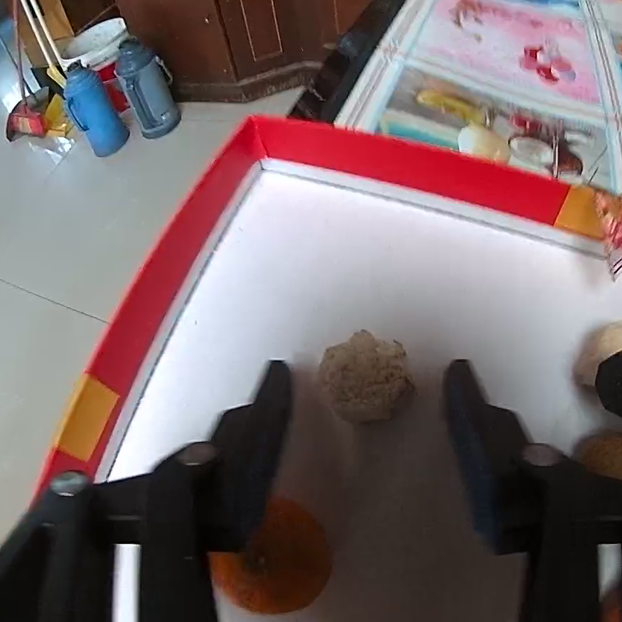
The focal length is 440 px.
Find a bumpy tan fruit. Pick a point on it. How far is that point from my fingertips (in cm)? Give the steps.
Where the fingertips would meet: at (364, 377), depth: about 13.1 cm
Bumpy tan fruit: at (365, 385), depth: about 11.3 cm
Forward = object depth - fingertip depth = 11.3 - 13.1 = -1.8 cm
Right of the fingertips: about 0.0 cm
Down from the fingertips: about -0.2 cm
Total distance = sqrt(forward^2 + right^2 + down^2) = sqrt((-1.8)^2 + 0.0^2 + (-0.2)^2) = 1.8 cm
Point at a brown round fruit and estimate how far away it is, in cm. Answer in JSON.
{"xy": [613, 456], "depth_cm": 10.1}
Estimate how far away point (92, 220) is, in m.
1.176
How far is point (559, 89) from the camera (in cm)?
23.6
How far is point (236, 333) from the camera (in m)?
0.141
